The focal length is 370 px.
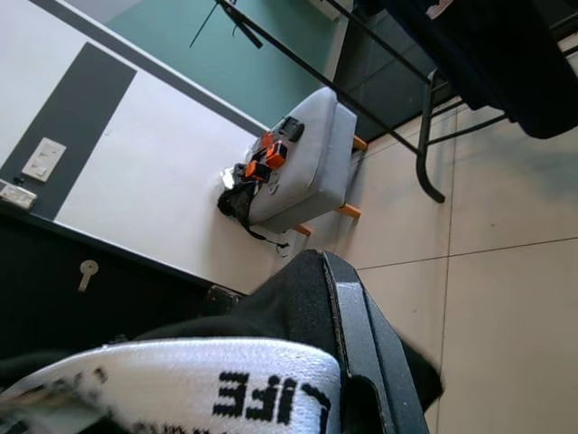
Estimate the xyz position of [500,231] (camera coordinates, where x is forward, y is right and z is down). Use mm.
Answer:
(942, 555, 51)

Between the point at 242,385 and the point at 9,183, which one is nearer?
the point at 242,385

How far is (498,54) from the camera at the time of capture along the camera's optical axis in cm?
66.0

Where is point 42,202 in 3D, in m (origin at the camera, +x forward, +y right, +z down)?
(1.281, -0.870, -0.036)

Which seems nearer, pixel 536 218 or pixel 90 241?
pixel 536 218

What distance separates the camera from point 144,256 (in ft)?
4.635

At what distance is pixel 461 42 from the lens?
0.655m

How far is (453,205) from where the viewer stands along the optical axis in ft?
3.630

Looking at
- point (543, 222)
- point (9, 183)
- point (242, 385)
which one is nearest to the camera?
point (242, 385)

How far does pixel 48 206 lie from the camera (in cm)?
128.8

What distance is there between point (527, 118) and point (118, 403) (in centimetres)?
89.4

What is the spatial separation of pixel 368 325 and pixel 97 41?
1828mm

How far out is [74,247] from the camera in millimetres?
1345

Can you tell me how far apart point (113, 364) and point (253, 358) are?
31mm

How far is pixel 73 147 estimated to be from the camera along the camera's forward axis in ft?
4.512

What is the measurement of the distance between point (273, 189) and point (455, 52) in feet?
2.733

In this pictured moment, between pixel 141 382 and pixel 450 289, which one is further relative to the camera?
pixel 450 289

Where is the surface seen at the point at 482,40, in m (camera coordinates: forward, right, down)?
(0.645, 0.348, -0.307)

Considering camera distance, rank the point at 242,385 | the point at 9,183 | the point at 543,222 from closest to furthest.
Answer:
the point at 242,385 → the point at 543,222 → the point at 9,183

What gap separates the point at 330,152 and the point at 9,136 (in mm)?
1151

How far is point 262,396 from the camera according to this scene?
0.060m

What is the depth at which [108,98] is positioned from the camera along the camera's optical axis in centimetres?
148.9

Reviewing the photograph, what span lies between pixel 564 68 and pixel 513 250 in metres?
0.431
